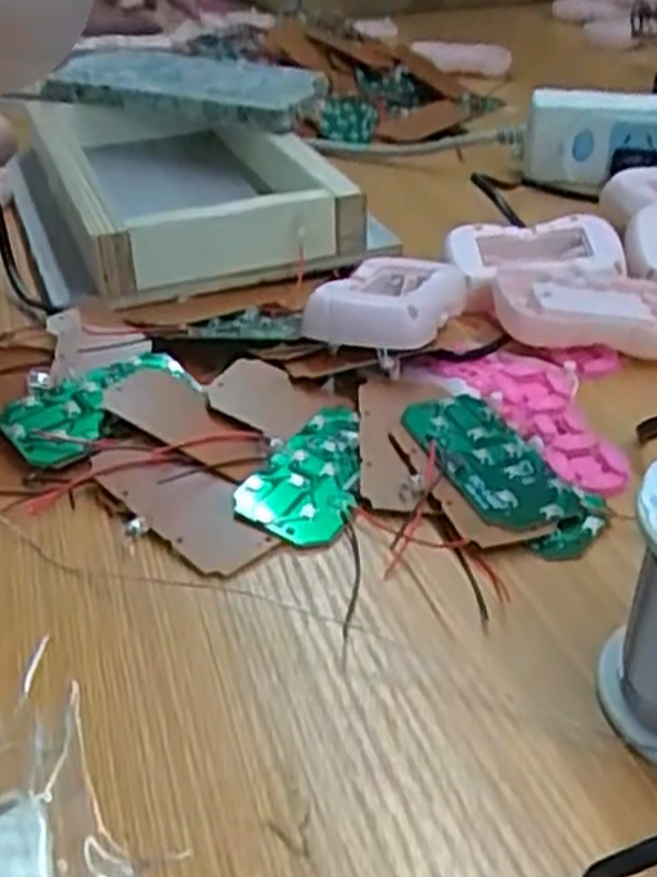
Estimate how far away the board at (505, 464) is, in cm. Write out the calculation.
Edges: (424, 401), (551, 525)
Real span ≈ 6.4 cm
Apparent span = √((551 − 424)² + (525 − 401)²) = 177 px
Focal length ≈ 980 px
Distance from the camera = focal length × real span / apparent span = 980 × 6.4 / 177 = 35.4 cm
